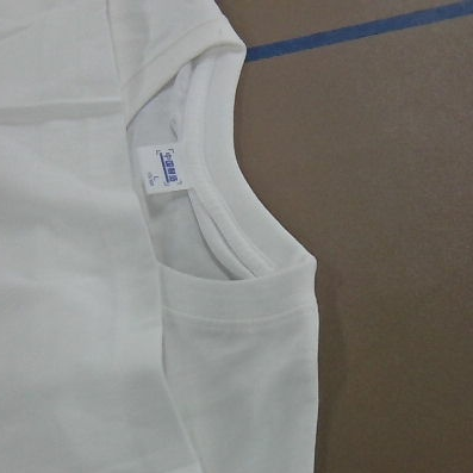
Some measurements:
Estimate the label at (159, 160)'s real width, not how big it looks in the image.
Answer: 2.4 cm
